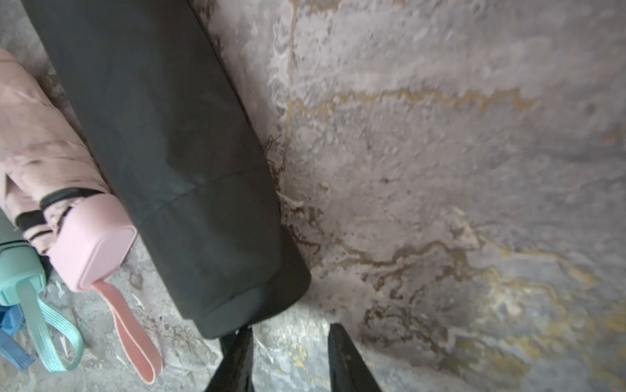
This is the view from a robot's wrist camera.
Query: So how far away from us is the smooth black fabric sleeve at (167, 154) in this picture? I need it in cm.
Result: 8.3 centimetres
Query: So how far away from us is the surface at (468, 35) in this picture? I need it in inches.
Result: 3.1 inches
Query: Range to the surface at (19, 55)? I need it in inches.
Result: 6.8 inches
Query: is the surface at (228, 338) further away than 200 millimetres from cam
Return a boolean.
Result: false
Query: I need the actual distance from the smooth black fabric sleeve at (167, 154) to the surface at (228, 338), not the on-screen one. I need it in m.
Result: 0.068 metres
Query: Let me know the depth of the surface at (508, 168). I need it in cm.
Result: 7.9 centimetres
